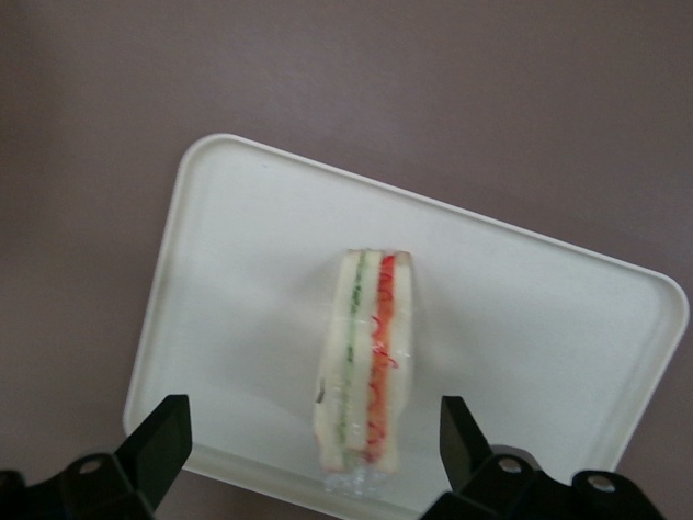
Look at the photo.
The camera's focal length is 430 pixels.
1. How far does pixel (364, 507) lie from the point of view of this shot?
[A] 35 centimetres [B] 20 centimetres
[A] 35 centimetres
2. For this photo, is pixel (459, 205) or pixel (27, 430) closer to the camera?
[A] pixel (459, 205) [B] pixel (27, 430)
[A] pixel (459, 205)
3. Could you estimate how far pixel (501, 72) is from the camera?
[A] 124 centimetres [B] 29 centimetres [C] 14 centimetres [D] 60 centimetres
[B] 29 centimetres
4. Work out how far pixel (280, 294) is from the camera's viewpoint.
[A] 32 centimetres [B] 19 centimetres [C] 55 centimetres
[A] 32 centimetres
5. Between pixel (280, 294) and pixel (27, 430), what's the distance?
[A] 50 centimetres [B] 25 centimetres
[B] 25 centimetres
6. Could you estimate how far pixel (87, 176) is from the camera?
[A] 32 centimetres [B] 150 centimetres [C] 69 centimetres [D] 324 centimetres
[A] 32 centimetres
7. How long would a straight line from pixel (364, 507) to pixel (256, 411) be?
[A] 29 centimetres [B] 12 centimetres [C] 19 centimetres [D] 45 centimetres
[B] 12 centimetres
8. Is it more than 83 centimetres from the camera to pixel (256, 411)?
[A] Yes [B] No
[B] No
